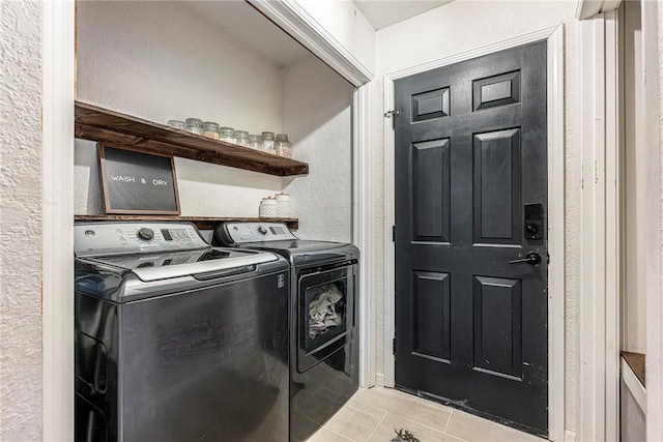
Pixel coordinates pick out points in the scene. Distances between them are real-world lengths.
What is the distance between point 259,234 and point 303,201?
0.49 meters

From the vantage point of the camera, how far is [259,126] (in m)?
2.31

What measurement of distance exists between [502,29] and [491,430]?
2.15 m

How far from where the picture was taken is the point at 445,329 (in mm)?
1787

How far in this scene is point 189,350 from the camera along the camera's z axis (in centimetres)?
98

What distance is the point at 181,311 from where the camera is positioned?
37.9 inches

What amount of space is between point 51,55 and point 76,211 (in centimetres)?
100

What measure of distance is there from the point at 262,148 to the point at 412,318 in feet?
5.03

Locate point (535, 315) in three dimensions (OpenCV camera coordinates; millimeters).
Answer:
(1050, 486, 1536)

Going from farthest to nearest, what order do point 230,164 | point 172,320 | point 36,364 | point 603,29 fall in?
point 230,164 > point 603,29 > point 172,320 > point 36,364

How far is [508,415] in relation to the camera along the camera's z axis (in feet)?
5.22

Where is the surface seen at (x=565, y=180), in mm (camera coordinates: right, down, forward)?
(1152, -199, 1469)

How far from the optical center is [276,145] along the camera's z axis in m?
2.22

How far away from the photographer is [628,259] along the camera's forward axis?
1362mm

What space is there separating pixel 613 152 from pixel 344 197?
1.43 meters

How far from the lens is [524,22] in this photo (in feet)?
5.17

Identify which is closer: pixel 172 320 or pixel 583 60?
pixel 172 320

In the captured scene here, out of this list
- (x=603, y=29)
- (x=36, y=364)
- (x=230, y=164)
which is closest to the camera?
(x=36, y=364)

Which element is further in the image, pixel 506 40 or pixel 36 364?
pixel 506 40

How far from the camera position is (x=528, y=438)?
151cm

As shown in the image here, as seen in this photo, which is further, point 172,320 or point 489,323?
point 489,323

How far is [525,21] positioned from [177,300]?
2.10 metres

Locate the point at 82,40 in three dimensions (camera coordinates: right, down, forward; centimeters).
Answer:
(-116, -84, 139)
